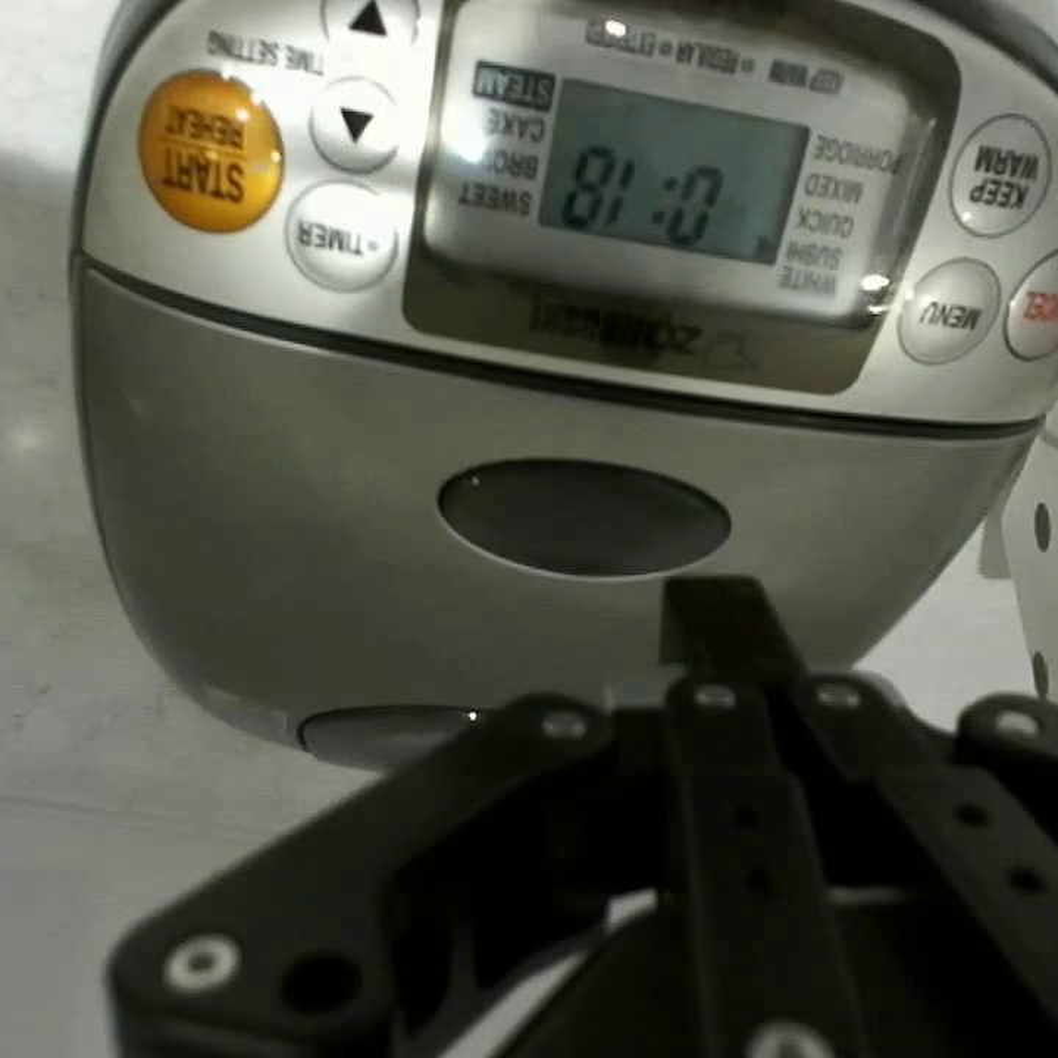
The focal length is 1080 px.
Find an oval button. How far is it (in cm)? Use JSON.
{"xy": [585, 519], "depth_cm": 22.2}
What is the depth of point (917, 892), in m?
0.094
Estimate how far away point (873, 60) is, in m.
0.177
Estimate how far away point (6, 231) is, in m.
0.423
